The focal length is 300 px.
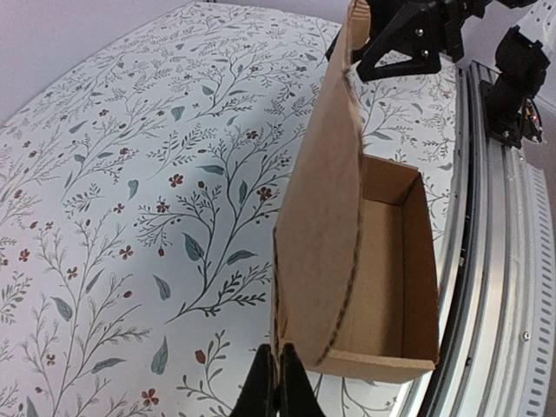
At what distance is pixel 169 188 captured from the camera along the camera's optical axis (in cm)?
29.7

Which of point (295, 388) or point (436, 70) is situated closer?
point (295, 388)

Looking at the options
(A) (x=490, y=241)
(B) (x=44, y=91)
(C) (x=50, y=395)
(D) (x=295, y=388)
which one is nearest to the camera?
(D) (x=295, y=388)

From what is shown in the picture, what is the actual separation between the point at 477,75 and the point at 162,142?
625 mm

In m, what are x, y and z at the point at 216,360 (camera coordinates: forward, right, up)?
(0.202, -0.045, -0.120)

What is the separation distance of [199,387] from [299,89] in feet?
1.265

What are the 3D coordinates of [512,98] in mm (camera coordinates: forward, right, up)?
(357, 386, 172)

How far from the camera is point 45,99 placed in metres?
0.414

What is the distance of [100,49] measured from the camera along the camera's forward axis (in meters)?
0.521

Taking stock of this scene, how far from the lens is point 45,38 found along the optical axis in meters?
0.389

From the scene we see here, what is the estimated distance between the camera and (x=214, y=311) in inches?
8.87

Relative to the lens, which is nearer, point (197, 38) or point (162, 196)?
point (162, 196)

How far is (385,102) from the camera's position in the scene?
398 mm

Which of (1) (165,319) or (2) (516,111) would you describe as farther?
(2) (516,111)

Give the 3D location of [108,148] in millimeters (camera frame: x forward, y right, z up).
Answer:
(331, -213, 70)

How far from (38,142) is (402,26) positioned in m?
0.487

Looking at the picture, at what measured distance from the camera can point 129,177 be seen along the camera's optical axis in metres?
0.304

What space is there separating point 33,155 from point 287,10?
2.166 feet

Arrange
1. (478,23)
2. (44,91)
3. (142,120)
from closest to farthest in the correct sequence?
(142,120)
(44,91)
(478,23)

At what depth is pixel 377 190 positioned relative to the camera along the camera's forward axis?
271 mm

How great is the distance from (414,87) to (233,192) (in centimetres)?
35.6

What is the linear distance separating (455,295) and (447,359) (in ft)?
0.220

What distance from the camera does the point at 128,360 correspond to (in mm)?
196
